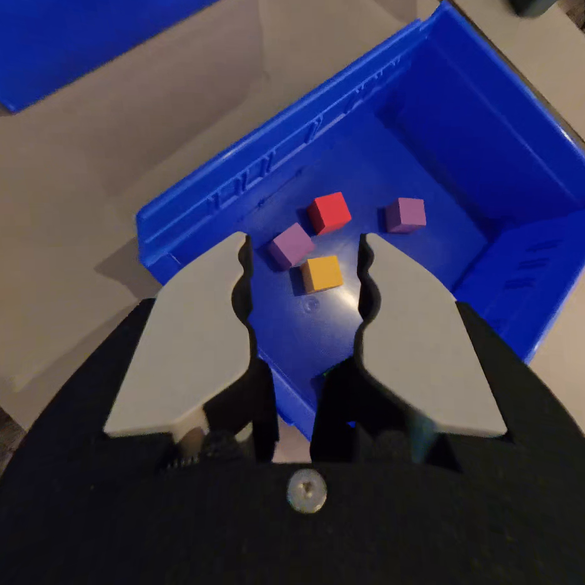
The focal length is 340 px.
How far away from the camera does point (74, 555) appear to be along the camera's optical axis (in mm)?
48

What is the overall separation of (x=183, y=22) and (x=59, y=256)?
0.236 metres

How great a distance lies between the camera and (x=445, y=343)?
80mm

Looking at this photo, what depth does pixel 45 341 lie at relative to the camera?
24.1 centimetres

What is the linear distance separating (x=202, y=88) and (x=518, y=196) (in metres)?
0.309

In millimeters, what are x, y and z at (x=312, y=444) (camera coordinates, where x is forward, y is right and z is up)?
(249, 15, -106)

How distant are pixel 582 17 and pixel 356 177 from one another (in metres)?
2.240

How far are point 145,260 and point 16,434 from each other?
0.258 m

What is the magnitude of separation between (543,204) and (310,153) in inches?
8.58

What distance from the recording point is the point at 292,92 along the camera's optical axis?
12.12 inches

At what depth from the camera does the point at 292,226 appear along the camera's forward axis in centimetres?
26.3

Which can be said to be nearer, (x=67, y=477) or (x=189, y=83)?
(x=67, y=477)

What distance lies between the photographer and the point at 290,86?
1.012ft

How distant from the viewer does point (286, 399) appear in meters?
0.220

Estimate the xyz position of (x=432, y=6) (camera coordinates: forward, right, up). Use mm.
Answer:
(364, 170, 344)

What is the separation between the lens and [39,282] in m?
0.245

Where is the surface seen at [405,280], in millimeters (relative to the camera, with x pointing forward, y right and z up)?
(99, 34, 4)

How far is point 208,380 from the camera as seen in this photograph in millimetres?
74

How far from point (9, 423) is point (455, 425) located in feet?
1.363
